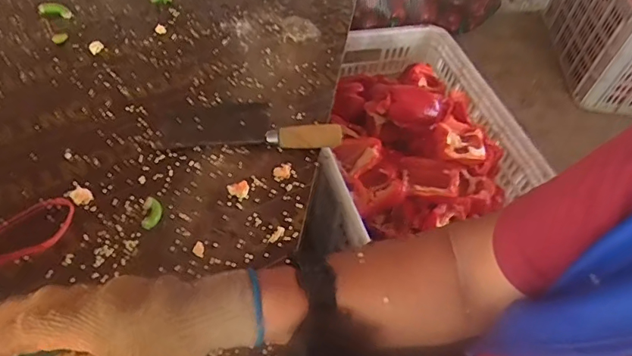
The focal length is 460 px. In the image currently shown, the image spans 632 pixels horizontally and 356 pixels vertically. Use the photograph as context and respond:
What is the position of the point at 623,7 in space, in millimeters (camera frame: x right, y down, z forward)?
(778, -433, 1161)

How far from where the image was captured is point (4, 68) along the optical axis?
66.1 centimetres

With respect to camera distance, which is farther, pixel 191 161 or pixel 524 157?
pixel 524 157

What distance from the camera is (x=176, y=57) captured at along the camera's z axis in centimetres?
71.6

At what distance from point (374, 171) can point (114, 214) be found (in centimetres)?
39.5

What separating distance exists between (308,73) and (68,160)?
1.191 ft

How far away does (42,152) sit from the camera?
578 millimetres

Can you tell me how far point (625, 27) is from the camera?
1.144 m

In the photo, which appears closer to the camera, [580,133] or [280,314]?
[280,314]

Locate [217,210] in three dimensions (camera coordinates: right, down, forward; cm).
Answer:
(-11.9, 3.9, 55.7)

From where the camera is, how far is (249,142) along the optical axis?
2.003ft

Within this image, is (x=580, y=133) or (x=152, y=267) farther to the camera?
(x=580, y=133)

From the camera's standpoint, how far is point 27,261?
48.6 centimetres

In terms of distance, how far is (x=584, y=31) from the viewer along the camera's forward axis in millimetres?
1297

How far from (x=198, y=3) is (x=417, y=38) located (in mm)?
450

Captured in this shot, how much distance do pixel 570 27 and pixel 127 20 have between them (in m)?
1.269

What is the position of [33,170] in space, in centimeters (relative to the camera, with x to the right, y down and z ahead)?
(-34.5, -0.9, 56.0)

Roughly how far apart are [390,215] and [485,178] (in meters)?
0.192

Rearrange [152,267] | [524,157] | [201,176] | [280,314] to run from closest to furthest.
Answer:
[280,314] → [152,267] → [201,176] → [524,157]

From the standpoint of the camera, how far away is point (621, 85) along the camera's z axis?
122.3cm

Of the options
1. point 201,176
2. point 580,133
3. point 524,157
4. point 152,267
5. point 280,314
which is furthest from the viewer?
point 580,133

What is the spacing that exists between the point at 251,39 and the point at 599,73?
981 mm

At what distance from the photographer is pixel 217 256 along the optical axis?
0.514m
